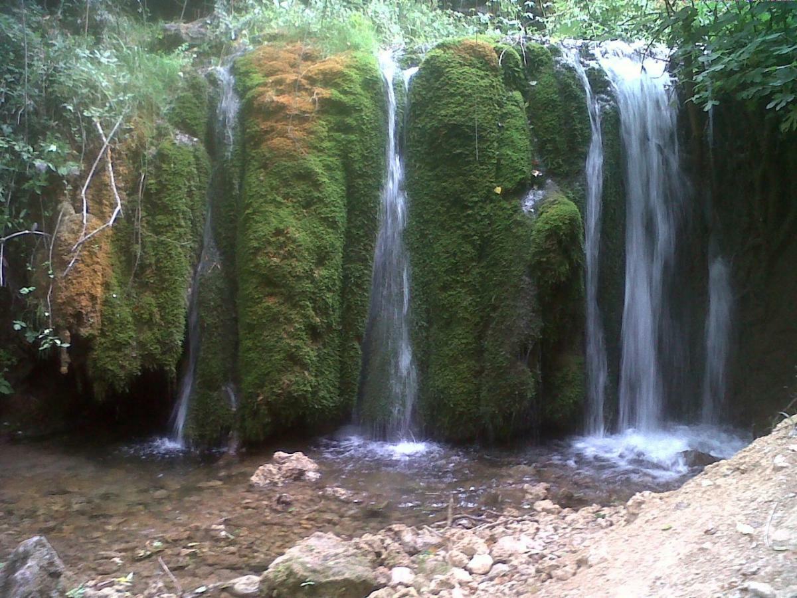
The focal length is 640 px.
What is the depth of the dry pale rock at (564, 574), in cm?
285.0
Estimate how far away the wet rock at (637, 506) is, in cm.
351.0
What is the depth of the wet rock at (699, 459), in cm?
525.4
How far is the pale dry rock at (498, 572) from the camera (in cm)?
317.6
